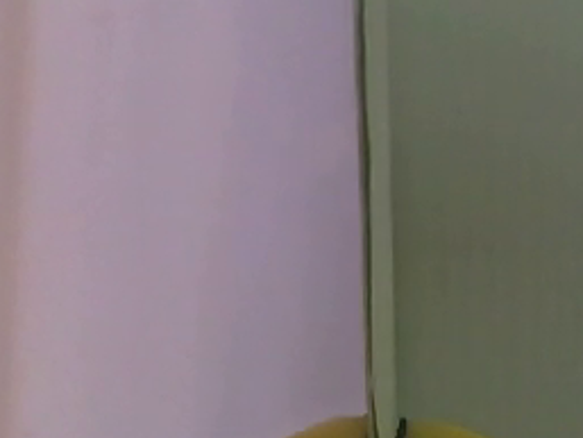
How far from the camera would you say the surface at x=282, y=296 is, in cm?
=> 29.3 cm.
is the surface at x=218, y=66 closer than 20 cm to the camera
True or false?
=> False.
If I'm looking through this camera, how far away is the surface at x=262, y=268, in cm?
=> 30.0 cm.
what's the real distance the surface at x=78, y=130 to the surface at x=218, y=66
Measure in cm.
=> 10.2 cm.
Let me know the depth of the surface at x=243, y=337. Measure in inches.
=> 12.2 in.
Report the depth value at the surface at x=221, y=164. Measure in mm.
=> 312 mm.
